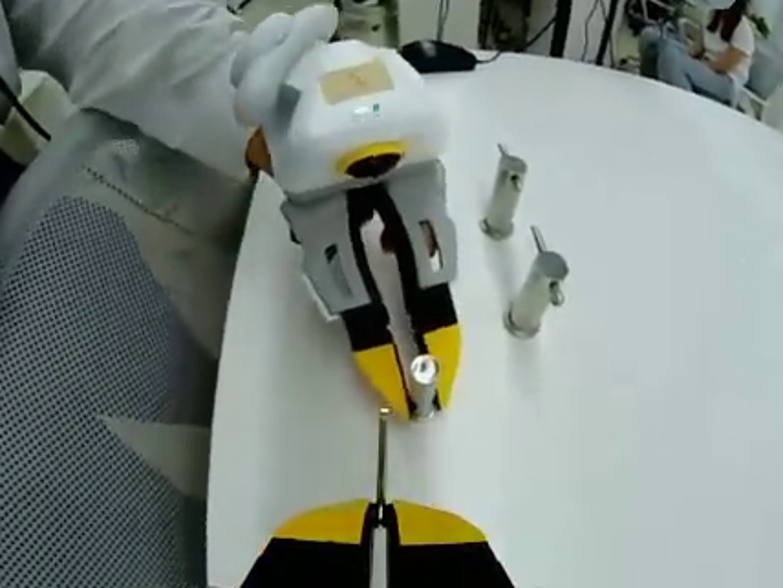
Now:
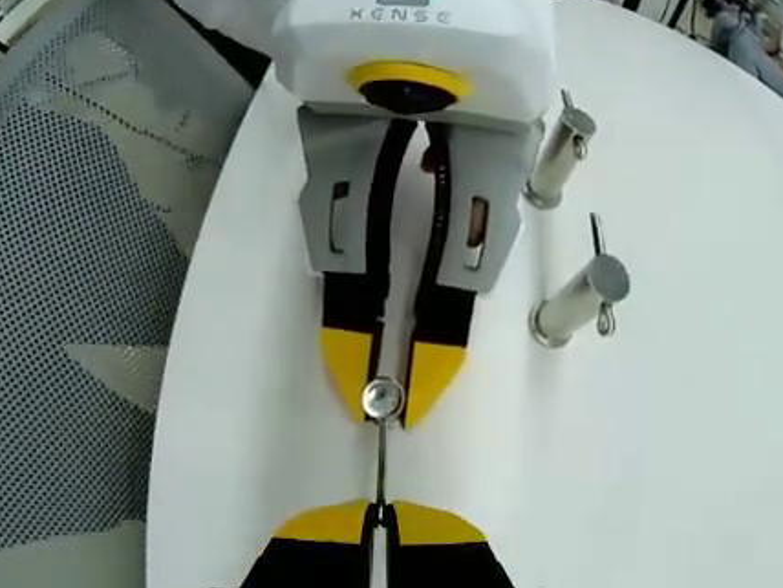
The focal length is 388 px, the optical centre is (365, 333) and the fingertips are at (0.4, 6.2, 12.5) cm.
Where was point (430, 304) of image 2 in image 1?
[420, 302]
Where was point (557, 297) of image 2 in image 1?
[520, 296]
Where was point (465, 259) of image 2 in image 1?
[431, 266]
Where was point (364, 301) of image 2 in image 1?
[376, 322]
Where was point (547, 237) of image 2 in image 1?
[509, 260]
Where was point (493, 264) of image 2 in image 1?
[450, 261]
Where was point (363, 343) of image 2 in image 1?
[387, 351]
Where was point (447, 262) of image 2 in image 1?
[421, 272]
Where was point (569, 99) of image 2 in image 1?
[506, 150]
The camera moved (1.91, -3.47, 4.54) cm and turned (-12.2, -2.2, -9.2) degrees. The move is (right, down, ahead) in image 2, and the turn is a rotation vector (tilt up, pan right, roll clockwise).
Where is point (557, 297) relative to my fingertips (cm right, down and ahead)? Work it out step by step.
Match in image 1: (520, 296)
Lens distortion: large, but it has little effect on this depth
Corrected for the turn = (520, 296) rotated by (12.2, 2.2, 9.2) degrees = (555, 237)
Shift in y = 237 − 297 = -60 px
Pixels from centre = 237 − 333 = -96 px
Depth = (focal length × move down − pixels from centre × move ahead) ÷ shift = (388 × (-3.47) − (-96) × 4.54) ÷ (-60) = (-1346.36 − (-435.84)) ÷ (-60) = -910.52 ÷ (-60) = 15.2 cm
Right of the camera ≈ 8.2 cm
Down from the camera ≈ -1.5 cm
From the fingertips = (right, down, depth) − fingertips = (8.2, -1.5, 15.2) − (0.4, 6.2, 12.5) = (7.8, -7.7, 2.7) cm
Would the fingertips close on that exact spot? no
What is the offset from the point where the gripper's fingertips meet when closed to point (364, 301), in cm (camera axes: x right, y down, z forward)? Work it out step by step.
Match in image 1: (376, 322)
Lens distortion: small
Corrected for the turn = (376, 322) rotated by (12.2, 2.2, 9.2) degrees = (400, 241)
Shift in y = 241 − 301 = -60 px
Pixels from centre = 241 − 333 = -92 px
Depth = (focal length × move down − pixels from centre × move ahead) ÷ shift = (388 × (-3.47) − (-92) × 4.54) ÷ (-60) = (-1346.36 − (-417.68)) ÷ (-60) = -928.68 ÷ (-60) = 15.5 cm
Right of the camera = (x − centre x) × depth ÷ focal length = (364 − 365) × 15.5 ÷ 388 = 0.0 cm
Down from the camera = (y − centre y) × depth ÷ focal length = (301 − 333) × 15.5 ÷ 388 = -1.3 cm
From the fingertips = (right, down, depth) − fingertips = (0.0, -1.3, 15.5) − (0.4, 6.2, 12.5) = (-0.4, -7.5, 3.0) cm
Would the fingertips close on that exact spot? no
